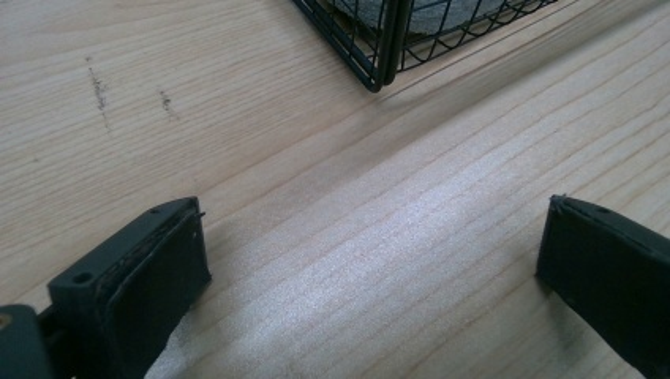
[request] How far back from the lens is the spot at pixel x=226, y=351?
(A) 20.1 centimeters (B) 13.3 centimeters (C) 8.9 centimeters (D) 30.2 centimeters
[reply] (C) 8.9 centimeters
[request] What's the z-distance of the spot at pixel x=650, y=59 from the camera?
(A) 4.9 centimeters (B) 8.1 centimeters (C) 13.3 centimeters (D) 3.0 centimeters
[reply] (C) 13.3 centimeters
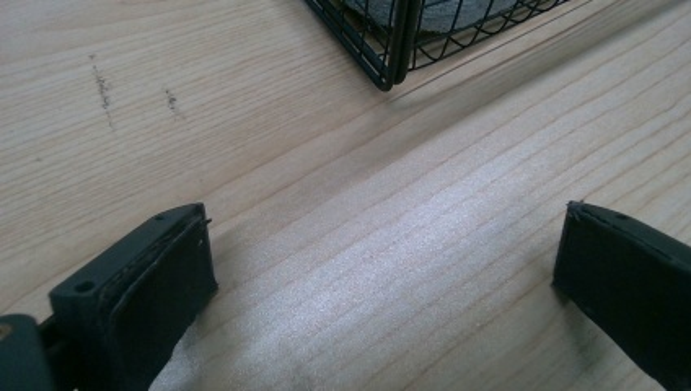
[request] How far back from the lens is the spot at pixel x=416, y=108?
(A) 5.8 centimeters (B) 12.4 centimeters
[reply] (B) 12.4 centimeters
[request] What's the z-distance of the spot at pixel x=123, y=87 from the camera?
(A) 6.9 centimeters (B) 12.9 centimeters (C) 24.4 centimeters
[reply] (B) 12.9 centimeters
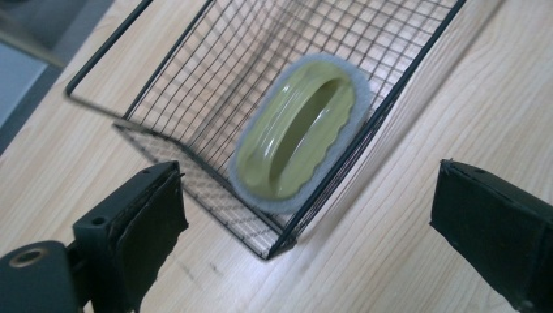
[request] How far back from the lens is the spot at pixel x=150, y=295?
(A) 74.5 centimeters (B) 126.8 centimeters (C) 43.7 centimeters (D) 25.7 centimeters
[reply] (D) 25.7 centimeters
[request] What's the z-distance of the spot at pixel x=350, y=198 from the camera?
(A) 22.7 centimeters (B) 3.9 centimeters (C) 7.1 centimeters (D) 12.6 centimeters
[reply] (A) 22.7 centimeters
